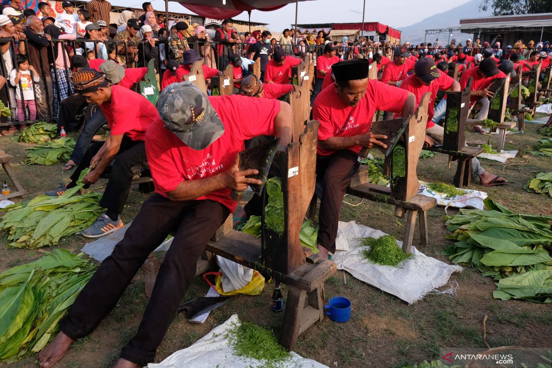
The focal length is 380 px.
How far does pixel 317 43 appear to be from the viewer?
55.8 ft

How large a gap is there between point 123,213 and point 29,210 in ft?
3.26

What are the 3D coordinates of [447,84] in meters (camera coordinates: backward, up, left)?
(-6.50, 1.70, -2.94)

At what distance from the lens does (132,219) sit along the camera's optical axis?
4566 millimetres

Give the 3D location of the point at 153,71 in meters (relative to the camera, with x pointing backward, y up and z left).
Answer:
(-6.67, 1.98, 2.16)

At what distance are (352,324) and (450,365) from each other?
29.9 inches

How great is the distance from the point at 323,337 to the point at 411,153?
1.92 meters

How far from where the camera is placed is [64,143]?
23.2ft

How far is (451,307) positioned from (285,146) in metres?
1.92

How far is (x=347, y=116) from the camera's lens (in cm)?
378

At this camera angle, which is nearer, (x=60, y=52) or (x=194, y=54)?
(x=194, y=54)

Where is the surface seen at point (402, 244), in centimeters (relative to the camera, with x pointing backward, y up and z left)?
(-385, -62, -129)

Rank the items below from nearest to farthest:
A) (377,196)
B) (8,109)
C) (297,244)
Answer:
(297,244), (377,196), (8,109)

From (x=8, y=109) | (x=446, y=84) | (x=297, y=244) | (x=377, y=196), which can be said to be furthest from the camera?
(x=8, y=109)

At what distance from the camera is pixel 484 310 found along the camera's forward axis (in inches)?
116

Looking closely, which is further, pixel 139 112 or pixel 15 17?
pixel 15 17

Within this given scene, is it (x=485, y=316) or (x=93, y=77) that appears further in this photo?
(x=93, y=77)

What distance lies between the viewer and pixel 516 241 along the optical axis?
11.5 feet

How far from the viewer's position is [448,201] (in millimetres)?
4820

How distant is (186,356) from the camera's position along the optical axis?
237 cm

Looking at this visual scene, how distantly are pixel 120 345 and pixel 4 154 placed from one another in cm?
377

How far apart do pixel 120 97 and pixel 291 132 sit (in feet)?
7.24

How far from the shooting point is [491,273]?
3344 millimetres
